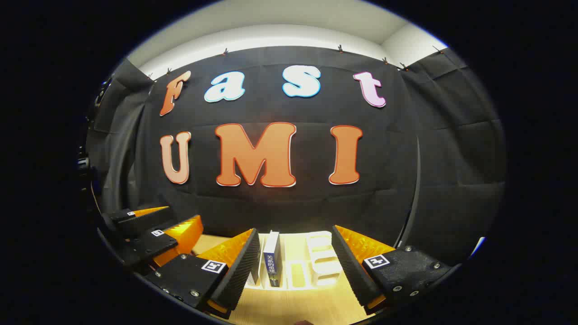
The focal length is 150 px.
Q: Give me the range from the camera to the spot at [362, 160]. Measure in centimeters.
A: 59.8 centimeters
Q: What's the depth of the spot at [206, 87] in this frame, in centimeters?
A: 52.8 centimeters
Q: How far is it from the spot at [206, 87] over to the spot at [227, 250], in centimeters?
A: 77.8 centimeters
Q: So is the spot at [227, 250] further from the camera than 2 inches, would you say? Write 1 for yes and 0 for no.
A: 1
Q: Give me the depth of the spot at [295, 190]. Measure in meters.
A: 0.597 meters
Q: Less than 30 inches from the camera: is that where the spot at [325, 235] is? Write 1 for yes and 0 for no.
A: 1
